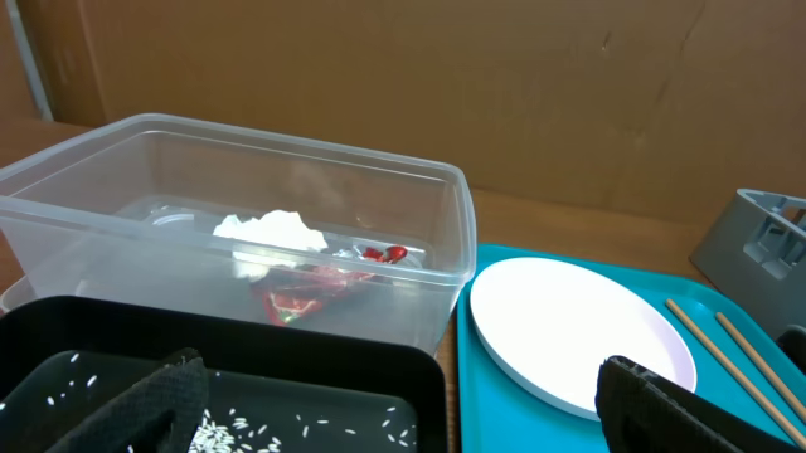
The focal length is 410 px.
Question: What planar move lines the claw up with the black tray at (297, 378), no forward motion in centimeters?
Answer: 7.2 left, then 14.2 down

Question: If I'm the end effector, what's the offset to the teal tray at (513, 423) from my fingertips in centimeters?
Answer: 7.5 right, then 17.1 down, then 12.1 forward

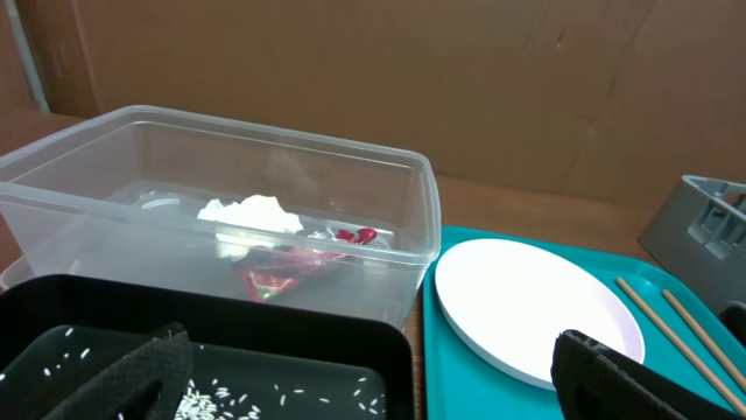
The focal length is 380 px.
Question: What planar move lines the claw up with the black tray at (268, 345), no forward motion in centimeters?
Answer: 7.7 left, then 13.8 down

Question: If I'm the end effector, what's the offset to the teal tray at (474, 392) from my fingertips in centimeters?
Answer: 7.5 right, then 17.1 down, then 12.1 forward

